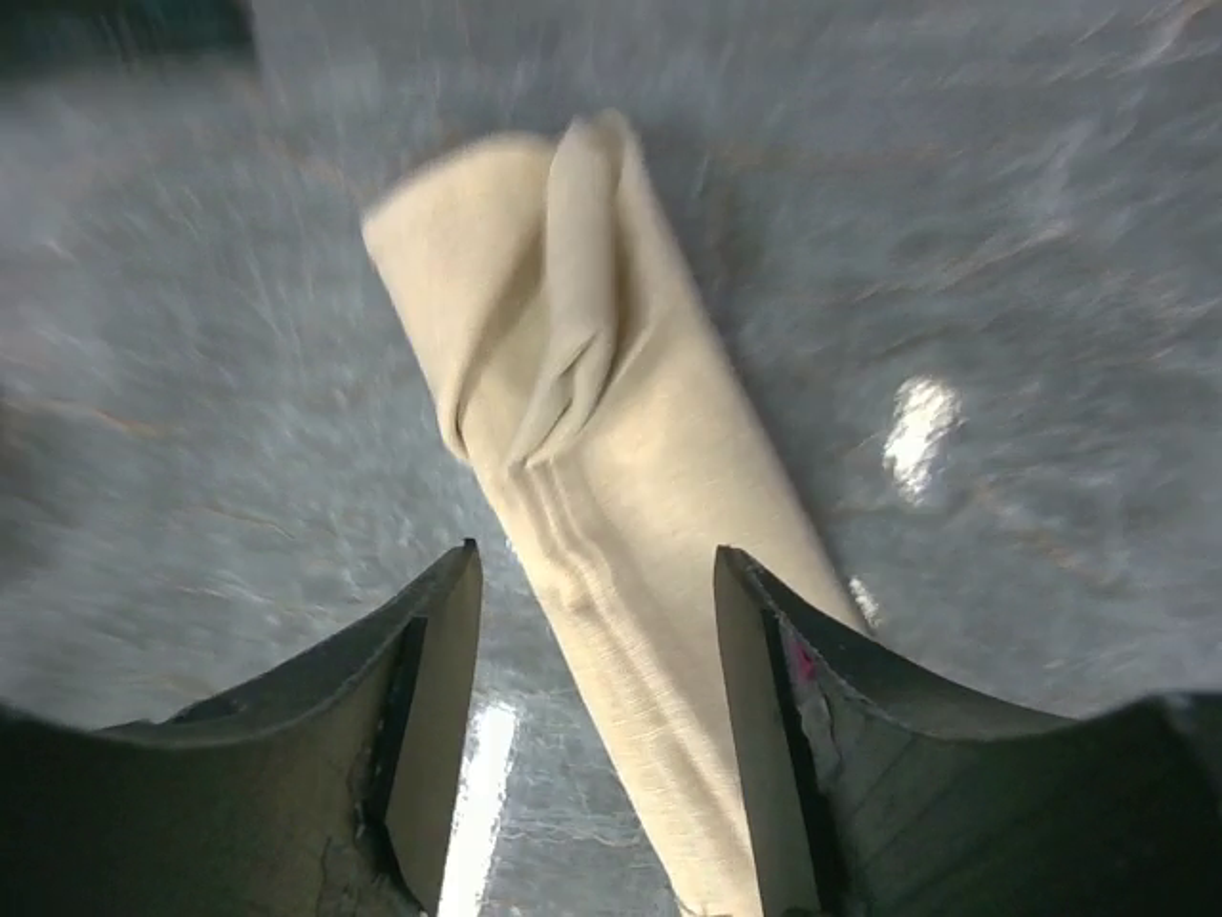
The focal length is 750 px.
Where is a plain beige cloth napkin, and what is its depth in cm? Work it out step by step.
Location: (527, 258)
Endpoints: (527, 571), (773, 456)
Apparent size = sqrt((773 - 527)**2 + (571 - 456)**2) = 272 px
True size ~ 8.3 cm
Distance = focal length * true size / apparent size = 750 * 8.3 / 272 = 22.9 cm
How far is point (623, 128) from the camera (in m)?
0.20
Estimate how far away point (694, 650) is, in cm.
21.8
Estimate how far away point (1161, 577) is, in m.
0.21
